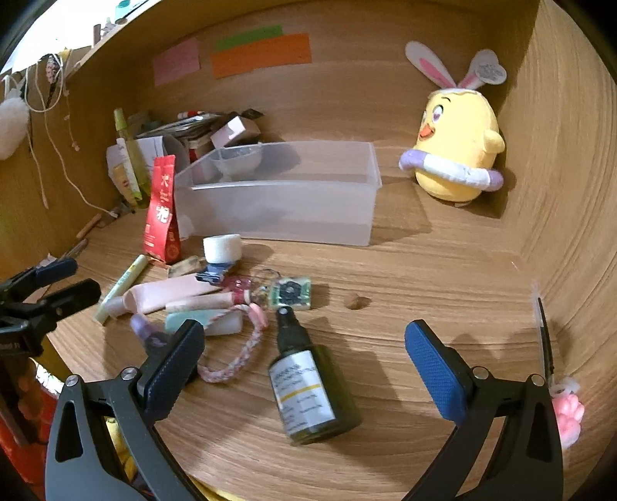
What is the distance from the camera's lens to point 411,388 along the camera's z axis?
13.1cm

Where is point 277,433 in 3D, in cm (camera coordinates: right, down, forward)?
(-1.7, 11.1, 11.8)

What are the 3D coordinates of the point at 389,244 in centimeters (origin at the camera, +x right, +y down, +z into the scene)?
(9.4, -1.3, 25.0)

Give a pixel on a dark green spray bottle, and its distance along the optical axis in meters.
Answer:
[307,389], 0.105 meters

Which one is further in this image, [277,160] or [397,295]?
[277,160]

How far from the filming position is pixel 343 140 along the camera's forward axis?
0.410 metres

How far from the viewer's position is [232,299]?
0.192 metres

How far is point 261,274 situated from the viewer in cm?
23.1

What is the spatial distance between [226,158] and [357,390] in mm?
386

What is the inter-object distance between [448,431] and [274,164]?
39.5 cm

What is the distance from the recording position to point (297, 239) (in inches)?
10.38

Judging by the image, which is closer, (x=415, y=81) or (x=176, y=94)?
(x=415, y=81)

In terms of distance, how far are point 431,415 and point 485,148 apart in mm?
291

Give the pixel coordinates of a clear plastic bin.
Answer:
(278,193)

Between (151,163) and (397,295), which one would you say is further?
(151,163)

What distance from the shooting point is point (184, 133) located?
0.343 metres

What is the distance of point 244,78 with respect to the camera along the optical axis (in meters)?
0.362

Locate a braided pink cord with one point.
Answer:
(238, 361)

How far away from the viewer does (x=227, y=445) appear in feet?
0.364

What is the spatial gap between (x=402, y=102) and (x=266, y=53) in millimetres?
266

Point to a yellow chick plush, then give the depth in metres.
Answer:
(457, 154), 0.231 metres
